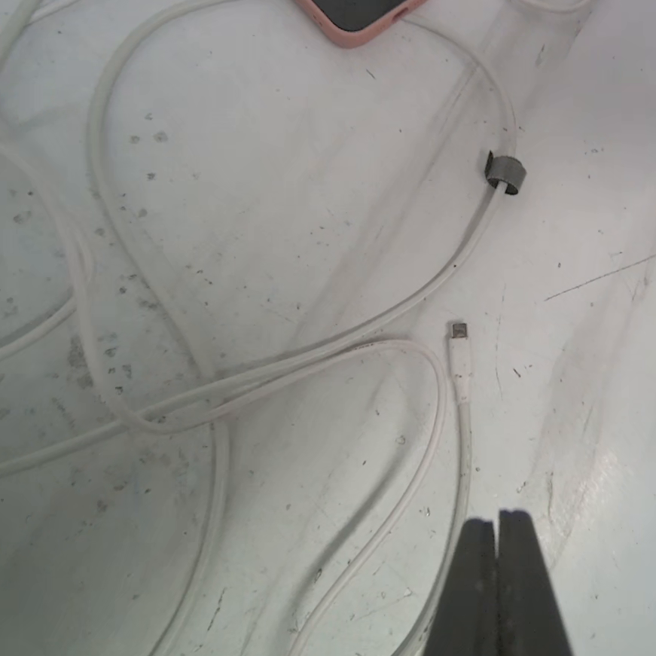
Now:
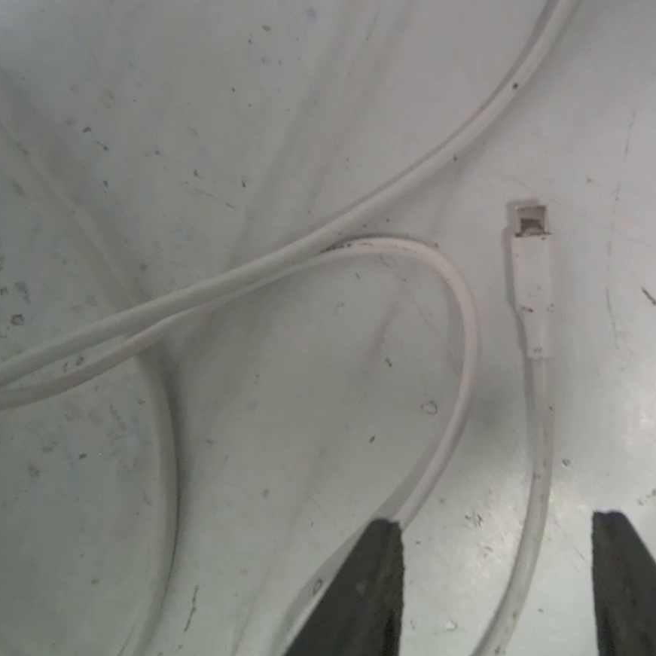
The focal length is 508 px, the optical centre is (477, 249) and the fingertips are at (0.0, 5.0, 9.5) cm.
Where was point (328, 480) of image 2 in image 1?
[333, 494]
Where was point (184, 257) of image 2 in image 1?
[252, 349]
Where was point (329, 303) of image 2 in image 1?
[343, 378]
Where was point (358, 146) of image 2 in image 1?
[369, 290]
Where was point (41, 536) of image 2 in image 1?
[95, 561]
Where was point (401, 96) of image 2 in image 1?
[394, 266]
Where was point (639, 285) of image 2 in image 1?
[511, 366]
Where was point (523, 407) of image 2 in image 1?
[455, 434]
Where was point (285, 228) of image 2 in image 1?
[322, 333]
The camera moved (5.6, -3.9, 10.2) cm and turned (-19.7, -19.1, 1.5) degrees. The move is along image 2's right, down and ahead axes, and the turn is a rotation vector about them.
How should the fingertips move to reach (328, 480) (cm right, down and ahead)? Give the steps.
In image 1: (333, 494)
Lens distortion: small
Corrected for the turn = (333, 494) rotated by (19.7, 19.1, -1.5) degrees = (516, 298)
Disparity in x = 516 - 328 = 188 px
Pixels from centre = 516 - 477 = 39 px
Depth = (focal length × move right - pixels from centre × move ahead) / disparity = (508 × 5.6 - 39 × 10.2) / 188 = (2844.8 - 397.8) / 188 = 2447 / 188 = 13.0 cm
Right of the camera ≈ -3.8 cm
Down from the camera ≈ 5.6 cm
From the fingertips = (right, down, depth) - fingertips = (-3.8, 5.6, 13.0) - (0.0, 5.0, 9.5) = (-3.8, 0.6, 3.5) cm
Between the fingers? no
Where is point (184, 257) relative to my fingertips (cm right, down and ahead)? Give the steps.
In image 1: (252, 349)
Lens distortion: small
Corrected for the turn = (252, 349) rotated by (19.7, 19.1, -1.5) degrees = (437, 173)
Disparity in x = 437 - 184 = 253 px
Pixels from centre = 437 - 477 = -40 px
Depth = (focal length × move right - pixels from centre × move ahead) / disparity = (508 × 5.6 - (-40) × 10.2) / 253 = (2844.8 - (-408)) / 253 = 3252.8 / 253 = 12.9 cm
Right of the camera = (x - centre x) × depth / focal length = (184 - 477) × 12.9 / 508 = -7.4 cm
Down from the camera = (y - centre y) × depth / focal length = (257 - 249) × 12.9 / 508 = 0.2 cm
From the fingertips = (right, down, depth) - fingertips = (-7.4, 0.2, 12.9) - (0.0, 5.0, 9.5) = (-7.4, -4.8, 3.4) cm
Between the fingers? no
